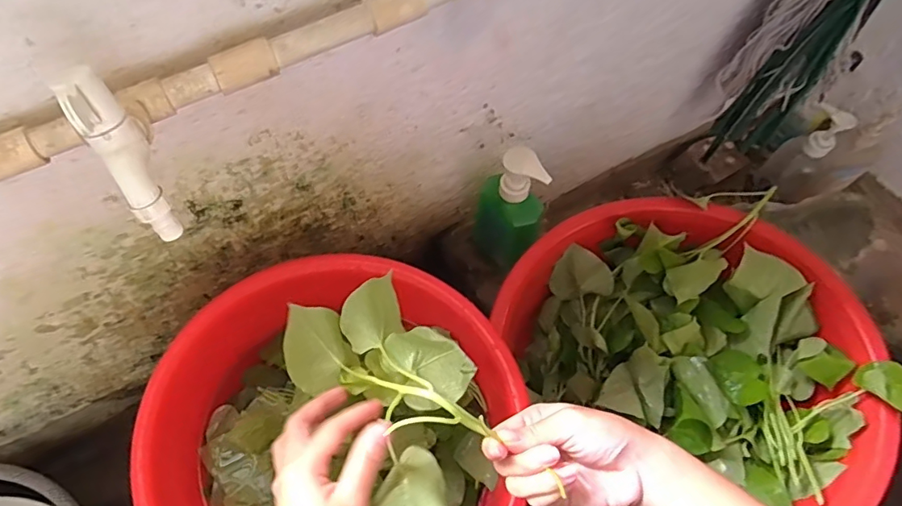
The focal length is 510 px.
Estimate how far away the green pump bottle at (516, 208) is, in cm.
65.3
